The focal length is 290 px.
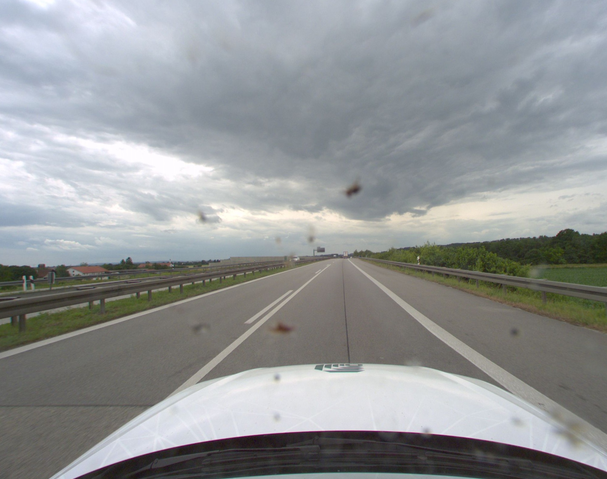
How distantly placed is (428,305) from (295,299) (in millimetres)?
4449

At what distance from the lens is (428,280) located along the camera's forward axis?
51.0ft

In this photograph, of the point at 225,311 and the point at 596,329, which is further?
the point at 225,311

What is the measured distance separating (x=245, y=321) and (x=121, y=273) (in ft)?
109

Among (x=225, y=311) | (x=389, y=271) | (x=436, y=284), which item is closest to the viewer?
(x=225, y=311)

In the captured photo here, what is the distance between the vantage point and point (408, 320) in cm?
635

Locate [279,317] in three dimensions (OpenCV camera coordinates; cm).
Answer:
(-54, 189, 714)

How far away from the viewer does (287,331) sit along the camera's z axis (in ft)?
19.0

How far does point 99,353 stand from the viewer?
496 centimetres

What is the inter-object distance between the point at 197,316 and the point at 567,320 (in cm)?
854

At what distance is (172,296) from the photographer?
1159 centimetres

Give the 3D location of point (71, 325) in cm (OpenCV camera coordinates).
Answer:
(-503, 189, 696)

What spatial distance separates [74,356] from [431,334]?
5934 mm

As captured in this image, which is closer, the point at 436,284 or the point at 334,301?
the point at 334,301

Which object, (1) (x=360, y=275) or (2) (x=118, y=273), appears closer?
(1) (x=360, y=275)

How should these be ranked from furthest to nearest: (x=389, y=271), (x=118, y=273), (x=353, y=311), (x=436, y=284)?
1. (x=118, y=273)
2. (x=389, y=271)
3. (x=436, y=284)
4. (x=353, y=311)

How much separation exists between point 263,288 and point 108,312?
6249 millimetres

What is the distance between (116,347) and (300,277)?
1577cm

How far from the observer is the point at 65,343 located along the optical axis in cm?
568

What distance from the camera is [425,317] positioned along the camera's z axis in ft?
21.9

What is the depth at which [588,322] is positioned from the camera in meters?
5.21

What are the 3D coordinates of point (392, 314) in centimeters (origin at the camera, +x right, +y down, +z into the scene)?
(227, 189, 716)

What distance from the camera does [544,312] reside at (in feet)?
20.8
